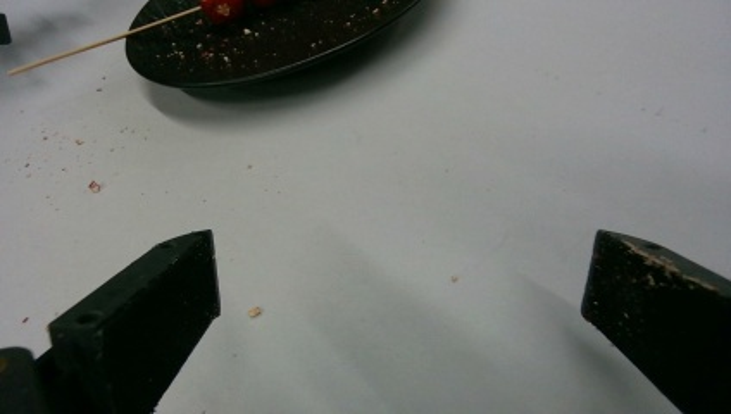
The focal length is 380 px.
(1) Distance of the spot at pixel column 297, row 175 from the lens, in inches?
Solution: The depth is 6.5 inches.
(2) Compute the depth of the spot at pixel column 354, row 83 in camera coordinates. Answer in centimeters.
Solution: About 19.5 centimeters from the camera.
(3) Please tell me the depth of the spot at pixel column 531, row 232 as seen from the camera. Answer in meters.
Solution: It's 0.125 meters away.
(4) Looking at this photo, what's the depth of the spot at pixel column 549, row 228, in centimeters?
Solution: It's about 12.5 centimeters away.
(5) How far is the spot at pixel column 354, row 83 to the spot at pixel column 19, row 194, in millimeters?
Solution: Around 190 millimeters, point to point.
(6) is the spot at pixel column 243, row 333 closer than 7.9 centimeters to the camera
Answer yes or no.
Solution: No.
